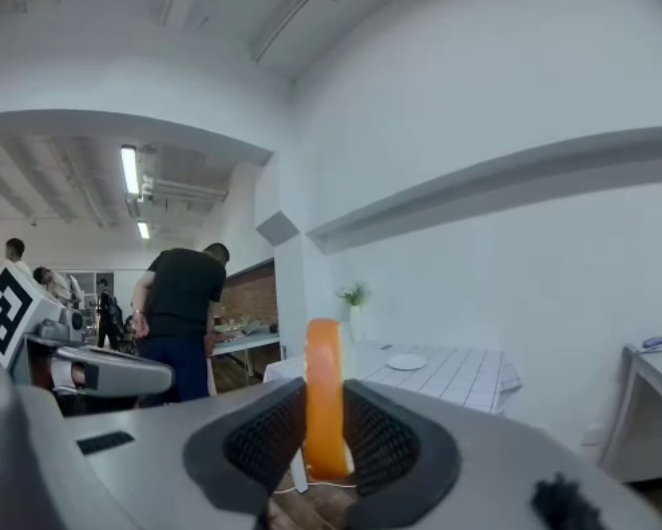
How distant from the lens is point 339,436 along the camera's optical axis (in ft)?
0.30

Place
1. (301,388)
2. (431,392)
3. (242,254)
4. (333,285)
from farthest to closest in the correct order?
(242,254)
(333,285)
(431,392)
(301,388)

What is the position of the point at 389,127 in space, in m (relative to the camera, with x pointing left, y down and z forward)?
(-0.302, -0.706, 0.916)

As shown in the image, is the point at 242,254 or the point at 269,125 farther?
the point at 242,254

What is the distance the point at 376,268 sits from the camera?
113.7 centimetres

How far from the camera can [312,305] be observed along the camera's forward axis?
1308 millimetres

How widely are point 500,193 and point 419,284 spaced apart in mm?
556

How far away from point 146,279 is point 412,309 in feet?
5.06

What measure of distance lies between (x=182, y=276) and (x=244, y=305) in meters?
1.72

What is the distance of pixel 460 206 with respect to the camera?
0.82 meters

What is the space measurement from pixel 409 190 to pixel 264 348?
2196 millimetres

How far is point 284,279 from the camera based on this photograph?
1485 millimetres

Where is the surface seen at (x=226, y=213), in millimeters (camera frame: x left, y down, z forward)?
(1643, -832, 2945)

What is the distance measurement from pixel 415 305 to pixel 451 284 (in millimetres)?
209

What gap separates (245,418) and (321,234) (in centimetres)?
140.3

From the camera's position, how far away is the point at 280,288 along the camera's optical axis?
152.5 cm

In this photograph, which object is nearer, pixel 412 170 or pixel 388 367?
pixel 388 367

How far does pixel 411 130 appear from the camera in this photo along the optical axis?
2.728ft

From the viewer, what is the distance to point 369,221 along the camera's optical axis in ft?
3.87

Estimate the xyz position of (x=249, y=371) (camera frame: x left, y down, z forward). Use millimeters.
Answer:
(1079, 1398, 2343)

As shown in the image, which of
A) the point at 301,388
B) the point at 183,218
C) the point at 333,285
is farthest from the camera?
the point at 183,218

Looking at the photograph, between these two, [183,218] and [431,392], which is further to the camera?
[183,218]

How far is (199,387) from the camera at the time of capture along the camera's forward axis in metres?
0.90
